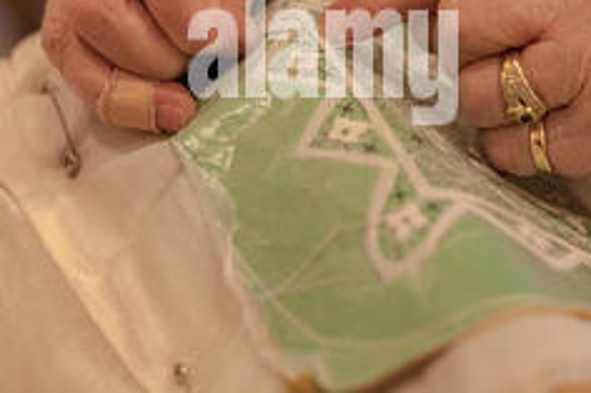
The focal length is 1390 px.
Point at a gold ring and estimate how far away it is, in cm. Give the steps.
Position in the image: (519, 93)
Endpoints: (507, 53), (529, 121)
Size in the image = √((529 - 507)² + (121 - 53)²) = 71 px
Actual size ≈ 2.5 cm
Depth = focal length × actual size / size in the image = 1390 × 2.5 / 71 = 48.9 cm
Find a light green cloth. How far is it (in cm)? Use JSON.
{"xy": [386, 221], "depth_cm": 43.2}
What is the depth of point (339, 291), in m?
0.430
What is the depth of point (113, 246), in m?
0.489
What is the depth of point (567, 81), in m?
0.473
